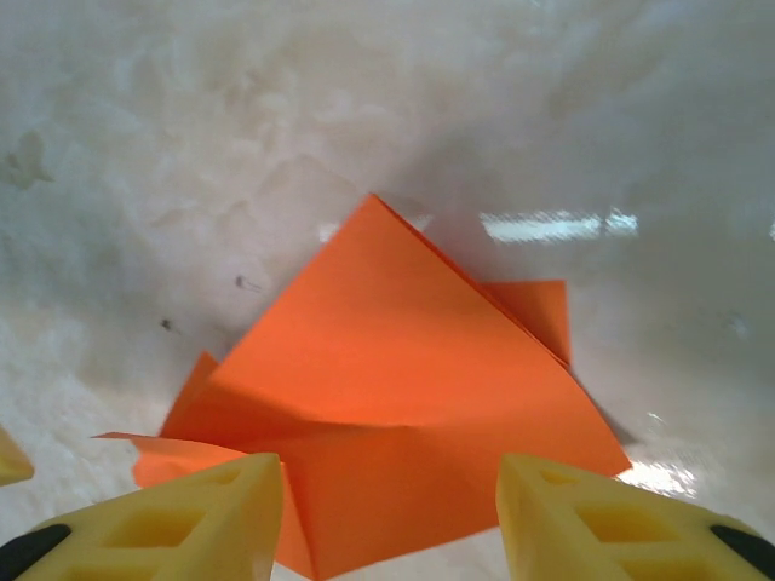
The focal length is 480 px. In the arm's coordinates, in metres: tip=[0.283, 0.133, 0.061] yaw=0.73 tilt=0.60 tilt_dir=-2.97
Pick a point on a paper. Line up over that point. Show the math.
Paper: pixel (391, 375)
Spot straight below the gripper: (477, 395)
Offset right in the picture ≈ -0.026 m
Offset up in the picture ≈ 0.003 m
Picture right, in the arm's axes = (cos(yaw), sin(yaw)) = (cos(0.73), sin(0.73)) = (0.745, 0.667)
Picture up, in the arm's axes = (-sin(yaw), cos(yaw)) = (-0.667, 0.745)
Move = offset right · picture right + offset up · picture up = -0.026 · (0.745, 0.667) + 0.003 · (-0.667, 0.745) = (-0.021, -0.015) m
Goal = tip + move = (0.283, 0.133) + (-0.021, -0.015) = (0.262, 0.118) m
Distance to move = √((-0.021)² + (-0.015)²) = 0.026 m
Lined up before moving (within 0.02 m)? 0.026 ≥ 0.02, so no
